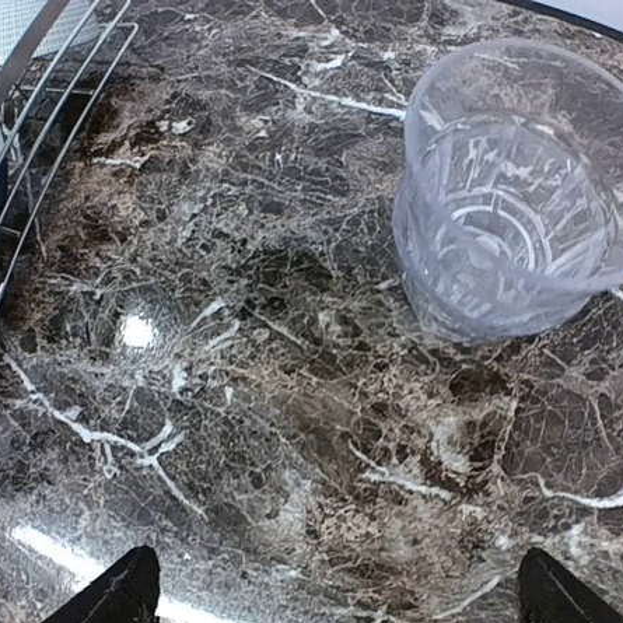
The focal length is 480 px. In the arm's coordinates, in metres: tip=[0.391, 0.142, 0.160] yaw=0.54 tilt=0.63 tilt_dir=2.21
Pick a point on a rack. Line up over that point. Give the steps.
Rack: at (34, 94)
Spot straight below the gripper: (360, 490)
Error right in the image ≈ -0.174 m
Error up in the image ≈ 0.204 m
Image right, in the arm's axes = (cos(yaw), sin(yaw)) = (cos(0.54), sin(0.54)) = (0.858, 0.514)
Image up, in the arm's axes = (-sin(yaw), cos(yaw)) = (-0.514, 0.858)
Move = error right × image right + error up × image up = -0.174 × (0.858, 0.514) + 0.204 × (-0.514, 0.858) = (-0.254, 0.086) m
Target = tip + move = (0.391, 0.142) + (-0.254, 0.086) = (0.137, 0.228) m
Distance to move = √((-0.254)² + 0.086²) = 0.268 m
Lined up already (within 0.02 m)? 0.268 ≥ 0.02, so no
